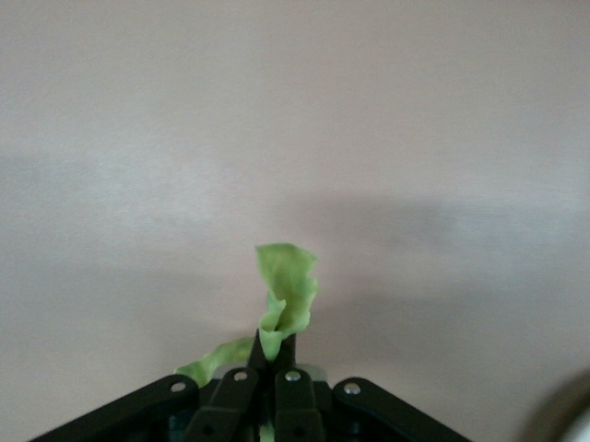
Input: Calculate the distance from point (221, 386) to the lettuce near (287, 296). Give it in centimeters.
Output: 4.3 cm
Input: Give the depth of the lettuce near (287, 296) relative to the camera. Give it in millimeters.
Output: 143 mm
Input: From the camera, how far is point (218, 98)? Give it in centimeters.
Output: 25.1 cm
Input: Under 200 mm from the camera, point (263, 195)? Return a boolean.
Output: false
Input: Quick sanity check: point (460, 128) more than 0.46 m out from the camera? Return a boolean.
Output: false
